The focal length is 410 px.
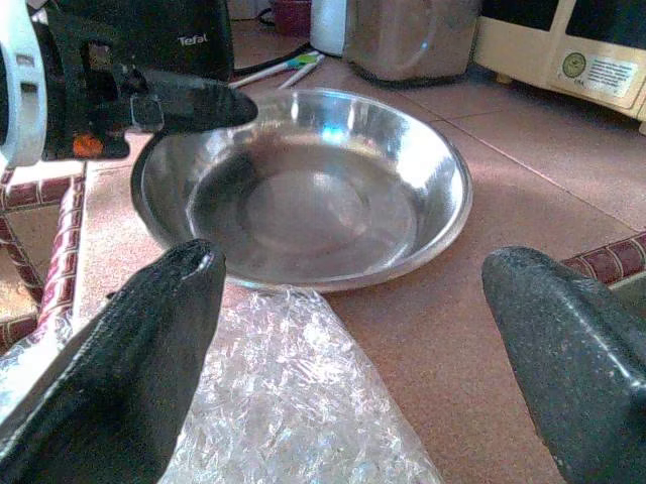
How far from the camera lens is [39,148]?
156 mm

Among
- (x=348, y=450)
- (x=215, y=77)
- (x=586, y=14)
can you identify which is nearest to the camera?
(x=348, y=450)

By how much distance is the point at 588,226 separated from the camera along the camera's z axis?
22.5 cm

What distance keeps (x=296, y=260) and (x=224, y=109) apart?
94mm

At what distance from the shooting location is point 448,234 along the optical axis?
0.561 feet

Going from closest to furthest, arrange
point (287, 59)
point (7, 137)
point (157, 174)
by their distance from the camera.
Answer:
point (7, 137), point (157, 174), point (287, 59)

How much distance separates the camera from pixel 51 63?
0.15 metres

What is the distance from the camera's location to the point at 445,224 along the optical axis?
19.0cm

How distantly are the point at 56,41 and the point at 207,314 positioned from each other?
0.442 feet

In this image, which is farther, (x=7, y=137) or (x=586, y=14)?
(x=586, y=14)

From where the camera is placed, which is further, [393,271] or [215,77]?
[215,77]

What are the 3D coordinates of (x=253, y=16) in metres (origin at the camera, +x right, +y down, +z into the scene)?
(-0.114, -0.377, 0.686)

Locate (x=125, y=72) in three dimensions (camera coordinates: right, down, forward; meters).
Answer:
(-0.084, -0.071, 0.174)

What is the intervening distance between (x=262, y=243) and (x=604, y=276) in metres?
0.17

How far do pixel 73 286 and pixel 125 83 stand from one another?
0.317 feet

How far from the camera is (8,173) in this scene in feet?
0.88

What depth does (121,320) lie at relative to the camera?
6.3cm

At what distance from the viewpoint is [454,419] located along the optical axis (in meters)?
0.13

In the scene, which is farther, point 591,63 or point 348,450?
point 591,63

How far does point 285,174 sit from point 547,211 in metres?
0.16

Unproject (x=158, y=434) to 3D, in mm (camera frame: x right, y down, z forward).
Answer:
(-26, 32, 65)

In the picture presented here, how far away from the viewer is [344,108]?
264 mm

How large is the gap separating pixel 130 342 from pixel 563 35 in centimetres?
39.2
